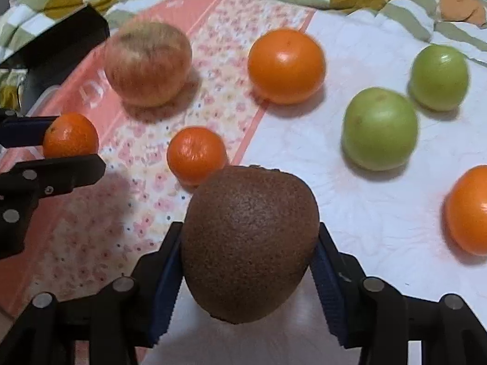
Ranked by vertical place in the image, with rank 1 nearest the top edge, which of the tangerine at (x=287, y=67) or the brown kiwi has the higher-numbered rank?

the brown kiwi

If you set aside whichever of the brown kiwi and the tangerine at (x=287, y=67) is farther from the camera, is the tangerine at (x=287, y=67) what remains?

no

